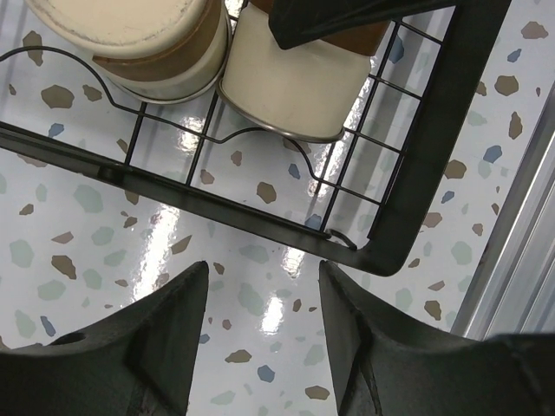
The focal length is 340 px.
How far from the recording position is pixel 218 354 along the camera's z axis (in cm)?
25.2

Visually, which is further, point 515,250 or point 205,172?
point 515,250

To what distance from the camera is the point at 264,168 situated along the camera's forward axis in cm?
23.3

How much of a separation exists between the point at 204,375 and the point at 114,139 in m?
0.182

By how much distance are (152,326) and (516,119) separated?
28.2cm

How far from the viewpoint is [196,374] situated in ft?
0.830

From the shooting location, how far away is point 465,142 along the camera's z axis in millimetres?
247

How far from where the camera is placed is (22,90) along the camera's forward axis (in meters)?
0.207

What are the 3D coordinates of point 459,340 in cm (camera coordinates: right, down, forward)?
(3.5, 2.5, 6.6)

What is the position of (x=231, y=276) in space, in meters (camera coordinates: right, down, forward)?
(-0.037, 0.047, 0.243)

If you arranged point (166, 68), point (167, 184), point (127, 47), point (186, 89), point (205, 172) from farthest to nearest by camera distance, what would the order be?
point (205, 172), point (167, 184), point (186, 89), point (166, 68), point (127, 47)

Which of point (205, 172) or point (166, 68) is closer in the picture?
point (166, 68)

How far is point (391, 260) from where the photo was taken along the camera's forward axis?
182mm

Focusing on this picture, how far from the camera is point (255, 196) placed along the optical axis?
0.771ft

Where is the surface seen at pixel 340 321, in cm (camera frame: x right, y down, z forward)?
(1.7, 3.2, 9.9)

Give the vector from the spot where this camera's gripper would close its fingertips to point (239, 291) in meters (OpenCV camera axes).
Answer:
(-0.023, 0.034, 0.098)

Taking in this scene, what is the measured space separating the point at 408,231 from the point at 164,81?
14.1cm

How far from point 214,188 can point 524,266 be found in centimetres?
25.1

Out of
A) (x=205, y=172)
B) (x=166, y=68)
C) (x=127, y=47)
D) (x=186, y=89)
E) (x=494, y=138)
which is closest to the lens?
(x=127, y=47)

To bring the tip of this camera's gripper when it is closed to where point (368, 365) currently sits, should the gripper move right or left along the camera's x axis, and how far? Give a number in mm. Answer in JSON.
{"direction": "right", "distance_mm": 26}

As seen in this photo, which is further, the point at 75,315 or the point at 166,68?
the point at 75,315

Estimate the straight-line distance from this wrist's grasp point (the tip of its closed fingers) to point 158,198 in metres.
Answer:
0.060

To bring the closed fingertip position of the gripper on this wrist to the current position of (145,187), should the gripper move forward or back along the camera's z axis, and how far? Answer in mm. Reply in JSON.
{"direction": "forward", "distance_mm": 19}

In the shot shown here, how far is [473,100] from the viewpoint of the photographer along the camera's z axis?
242 mm

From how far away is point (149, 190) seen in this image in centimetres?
16.9

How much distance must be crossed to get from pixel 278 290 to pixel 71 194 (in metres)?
0.156

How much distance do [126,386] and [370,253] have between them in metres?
0.157
